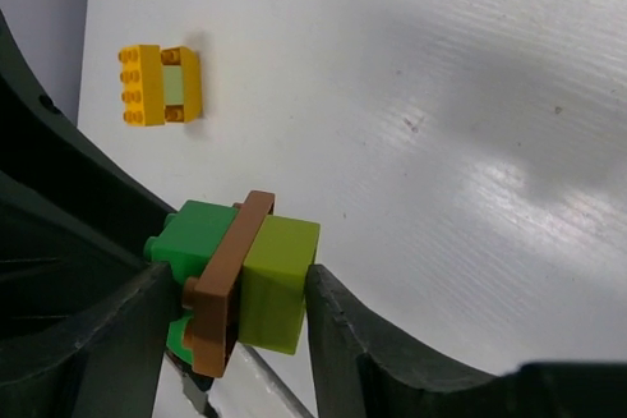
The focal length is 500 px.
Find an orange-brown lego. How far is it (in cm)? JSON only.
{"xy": [210, 293], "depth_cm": 13.7}
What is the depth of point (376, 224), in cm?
31.2
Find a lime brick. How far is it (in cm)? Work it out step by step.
Location: (284, 251)
Edges: (262, 347), (287, 219)
Apparent size = sqrt((287 - 262)^2 + (347 - 219)^2) = 130 px
Real size: about 4.2 cm
Distance = focal length * real size / apparent size = 500 * 4.2 / 130 = 16.2 cm
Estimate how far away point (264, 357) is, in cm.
42.7
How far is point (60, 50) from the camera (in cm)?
62.2
